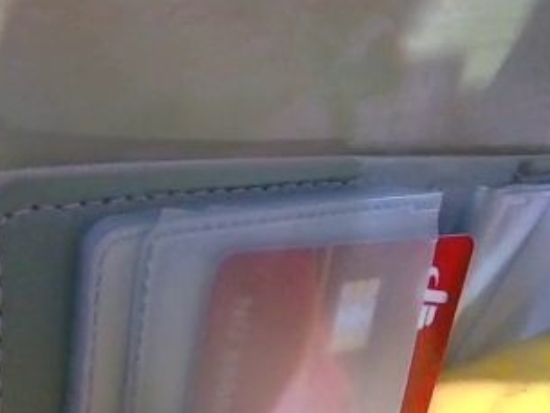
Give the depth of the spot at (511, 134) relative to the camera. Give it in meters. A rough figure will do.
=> 0.13 meters
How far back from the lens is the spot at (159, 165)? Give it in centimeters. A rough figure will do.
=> 8 centimeters
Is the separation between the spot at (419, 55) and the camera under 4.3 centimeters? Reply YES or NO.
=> NO
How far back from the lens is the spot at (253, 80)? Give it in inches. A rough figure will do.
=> 3 inches
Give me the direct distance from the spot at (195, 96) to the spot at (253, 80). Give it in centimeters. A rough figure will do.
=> 1 centimeter
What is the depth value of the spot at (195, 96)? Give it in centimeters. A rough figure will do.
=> 8 centimeters
